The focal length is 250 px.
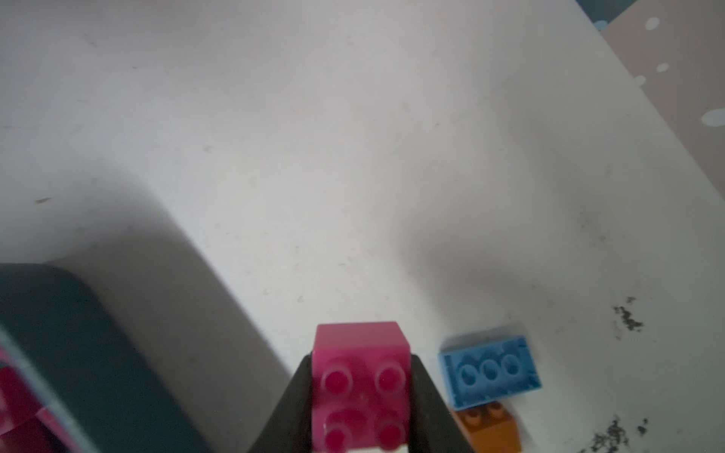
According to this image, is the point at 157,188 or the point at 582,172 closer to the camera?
the point at 157,188

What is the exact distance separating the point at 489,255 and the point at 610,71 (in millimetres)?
191

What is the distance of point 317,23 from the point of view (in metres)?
0.195

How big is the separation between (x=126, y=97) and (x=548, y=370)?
0.360 metres

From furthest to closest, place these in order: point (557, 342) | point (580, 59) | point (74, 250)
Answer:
1. point (580, 59)
2. point (557, 342)
3. point (74, 250)

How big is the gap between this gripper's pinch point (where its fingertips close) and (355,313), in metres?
0.089

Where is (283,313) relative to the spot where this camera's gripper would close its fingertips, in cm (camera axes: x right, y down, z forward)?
(-5.3, 1.0, 8.3)

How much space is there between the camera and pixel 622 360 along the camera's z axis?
0.669ft

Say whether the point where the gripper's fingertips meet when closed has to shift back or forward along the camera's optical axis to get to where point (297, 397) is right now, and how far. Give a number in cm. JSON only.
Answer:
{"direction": "back", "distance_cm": 2.4}

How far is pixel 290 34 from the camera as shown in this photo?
0.192 metres

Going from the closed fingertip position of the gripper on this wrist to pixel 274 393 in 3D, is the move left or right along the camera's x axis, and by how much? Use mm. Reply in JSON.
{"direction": "left", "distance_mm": 58}

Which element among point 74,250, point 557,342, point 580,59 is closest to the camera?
point 74,250

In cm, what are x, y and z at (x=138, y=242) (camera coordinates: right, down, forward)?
(-14.9, 1.3, 17.0)

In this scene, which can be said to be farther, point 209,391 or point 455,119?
point 455,119

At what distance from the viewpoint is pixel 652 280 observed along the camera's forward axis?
21.2 centimetres

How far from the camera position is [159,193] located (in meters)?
0.174

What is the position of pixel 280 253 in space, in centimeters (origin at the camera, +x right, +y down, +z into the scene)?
(-5.7, 2.1, 18.0)

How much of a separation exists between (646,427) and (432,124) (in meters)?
0.282

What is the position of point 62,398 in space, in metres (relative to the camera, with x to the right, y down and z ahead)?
(-0.123, 0.068, 0.104)

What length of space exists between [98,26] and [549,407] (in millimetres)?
417

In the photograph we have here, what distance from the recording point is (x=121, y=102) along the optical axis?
17.5 centimetres

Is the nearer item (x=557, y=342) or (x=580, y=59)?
(x=557, y=342)

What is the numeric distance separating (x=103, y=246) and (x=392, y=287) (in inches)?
7.72

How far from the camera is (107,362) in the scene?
0.135 meters

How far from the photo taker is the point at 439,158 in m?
0.198

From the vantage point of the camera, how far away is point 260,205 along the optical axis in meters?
0.180

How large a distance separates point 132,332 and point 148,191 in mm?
87
